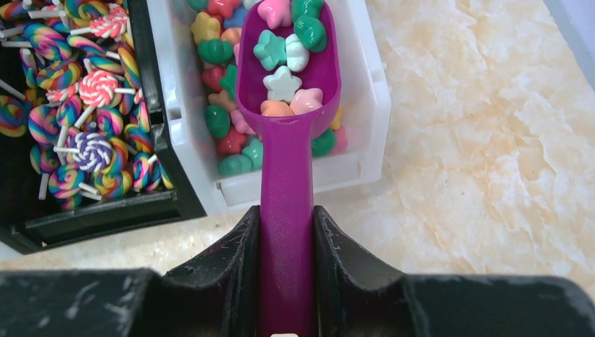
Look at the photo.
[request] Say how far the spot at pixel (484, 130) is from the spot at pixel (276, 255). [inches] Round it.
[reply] 9
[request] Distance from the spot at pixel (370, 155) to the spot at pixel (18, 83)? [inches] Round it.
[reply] 10
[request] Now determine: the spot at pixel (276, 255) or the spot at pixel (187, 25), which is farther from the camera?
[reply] spot at pixel (187, 25)
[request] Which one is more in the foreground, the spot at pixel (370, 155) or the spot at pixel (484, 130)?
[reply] spot at pixel (370, 155)
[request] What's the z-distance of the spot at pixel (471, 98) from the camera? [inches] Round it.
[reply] 10
